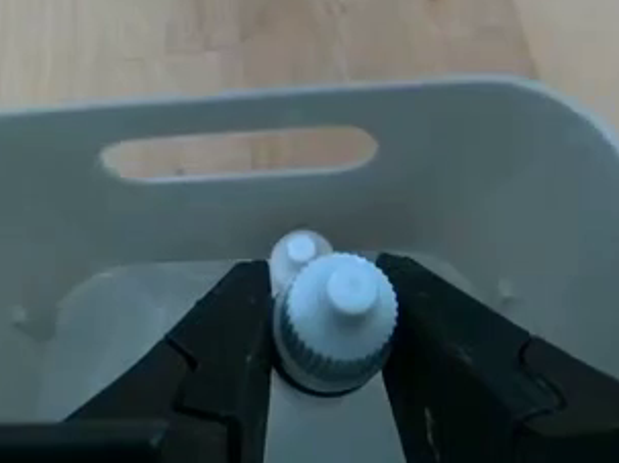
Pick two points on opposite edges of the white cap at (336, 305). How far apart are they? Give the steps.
Real span ≈ 1.9 cm
Edge pixels: (336, 253), (336, 392)
Span in the image = 392 - 253 = 139 px
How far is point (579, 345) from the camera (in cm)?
13.4
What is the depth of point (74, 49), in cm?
22.0
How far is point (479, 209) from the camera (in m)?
0.150
